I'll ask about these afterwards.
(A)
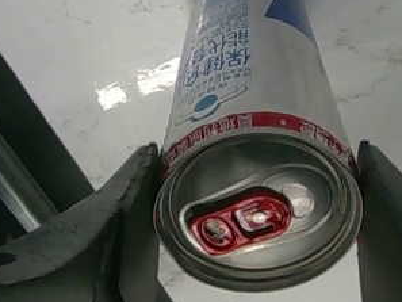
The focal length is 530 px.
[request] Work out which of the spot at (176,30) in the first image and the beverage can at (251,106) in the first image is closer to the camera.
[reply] The beverage can at (251,106) in the first image
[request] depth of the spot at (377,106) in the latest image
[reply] 26.3 cm
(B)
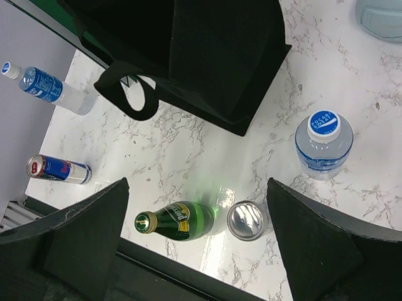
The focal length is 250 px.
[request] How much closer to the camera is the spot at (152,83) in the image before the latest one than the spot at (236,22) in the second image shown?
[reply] 6.7 cm
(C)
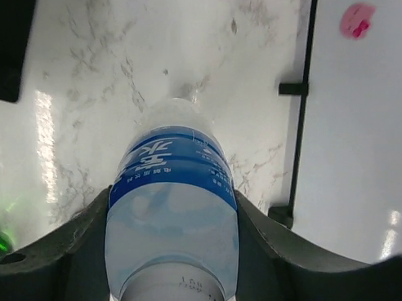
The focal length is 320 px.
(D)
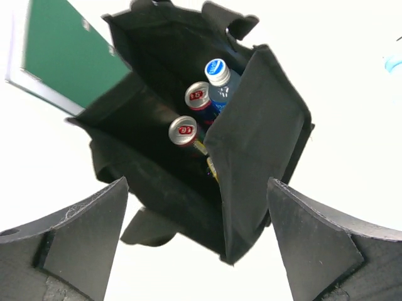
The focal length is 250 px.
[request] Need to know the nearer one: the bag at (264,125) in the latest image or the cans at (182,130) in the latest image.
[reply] The bag
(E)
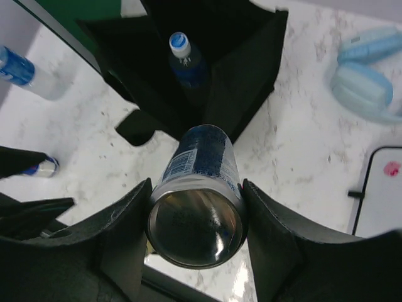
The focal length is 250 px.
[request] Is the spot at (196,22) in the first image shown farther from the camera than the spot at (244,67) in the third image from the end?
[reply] No
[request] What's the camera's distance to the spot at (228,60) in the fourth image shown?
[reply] 32.3 cm
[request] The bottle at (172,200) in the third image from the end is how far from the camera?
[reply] 10.9 cm
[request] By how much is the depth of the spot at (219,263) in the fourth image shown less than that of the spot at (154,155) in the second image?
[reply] 12.6 cm
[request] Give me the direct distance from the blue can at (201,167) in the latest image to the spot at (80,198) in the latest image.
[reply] 55.0 cm
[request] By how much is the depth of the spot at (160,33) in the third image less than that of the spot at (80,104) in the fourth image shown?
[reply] 13.0 cm
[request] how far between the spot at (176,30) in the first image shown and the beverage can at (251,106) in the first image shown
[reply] 13.6 cm
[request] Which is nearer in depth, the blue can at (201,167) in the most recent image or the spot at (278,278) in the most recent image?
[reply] The spot at (278,278) in the most recent image
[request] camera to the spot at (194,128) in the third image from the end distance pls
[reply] 16.1 cm
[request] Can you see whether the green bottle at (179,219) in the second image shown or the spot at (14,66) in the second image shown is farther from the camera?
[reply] The spot at (14,66) in the second image shown
